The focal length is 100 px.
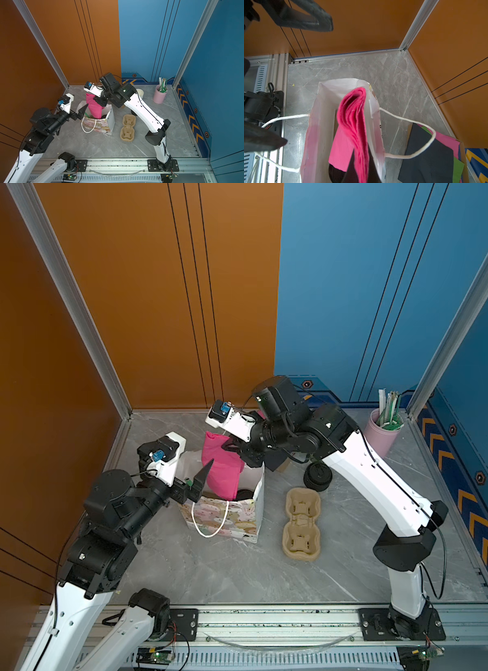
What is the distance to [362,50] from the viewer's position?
2.212 feet

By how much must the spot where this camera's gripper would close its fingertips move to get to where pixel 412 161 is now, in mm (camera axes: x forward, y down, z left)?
(279, 184, -170)

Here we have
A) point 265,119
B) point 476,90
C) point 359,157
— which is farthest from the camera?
point 476,90

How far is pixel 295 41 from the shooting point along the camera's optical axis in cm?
49.9

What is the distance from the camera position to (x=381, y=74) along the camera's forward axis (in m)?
0.582

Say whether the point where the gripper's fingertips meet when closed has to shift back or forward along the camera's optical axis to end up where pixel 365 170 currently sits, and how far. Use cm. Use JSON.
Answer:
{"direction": "back", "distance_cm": 3.1}

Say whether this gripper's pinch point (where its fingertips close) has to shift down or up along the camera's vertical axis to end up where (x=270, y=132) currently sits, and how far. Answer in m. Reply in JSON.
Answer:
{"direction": "up", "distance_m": 0.020}

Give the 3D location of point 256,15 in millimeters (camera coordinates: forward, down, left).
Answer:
(104, -77, 119)

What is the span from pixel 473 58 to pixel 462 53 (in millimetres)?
42

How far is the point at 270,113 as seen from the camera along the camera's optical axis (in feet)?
1.182

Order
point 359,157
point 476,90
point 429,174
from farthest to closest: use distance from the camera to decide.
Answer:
1. point 476,90
2. point 429,174
3. point 359,157

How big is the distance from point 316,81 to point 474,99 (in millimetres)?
688

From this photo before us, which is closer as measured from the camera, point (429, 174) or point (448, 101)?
point (429, 174)

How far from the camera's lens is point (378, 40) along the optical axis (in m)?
0.638

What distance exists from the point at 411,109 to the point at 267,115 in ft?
1.966

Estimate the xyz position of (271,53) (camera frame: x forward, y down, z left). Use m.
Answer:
(0.512, -0.187, 0.498)

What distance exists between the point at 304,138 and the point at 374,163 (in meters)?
0.427

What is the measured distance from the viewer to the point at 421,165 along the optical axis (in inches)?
15.34

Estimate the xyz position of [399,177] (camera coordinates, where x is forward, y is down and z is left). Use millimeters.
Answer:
(339, 256, -105)

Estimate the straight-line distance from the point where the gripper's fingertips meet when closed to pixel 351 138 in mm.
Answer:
36

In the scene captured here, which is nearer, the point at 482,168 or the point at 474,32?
the point at 474,32

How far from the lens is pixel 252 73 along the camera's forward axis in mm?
465

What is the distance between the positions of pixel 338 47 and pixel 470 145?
787 mm

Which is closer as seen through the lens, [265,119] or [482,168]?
[265,119]

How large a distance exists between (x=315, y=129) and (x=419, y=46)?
0.697 m

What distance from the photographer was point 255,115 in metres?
0.291

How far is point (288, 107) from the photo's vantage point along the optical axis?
0.430 m
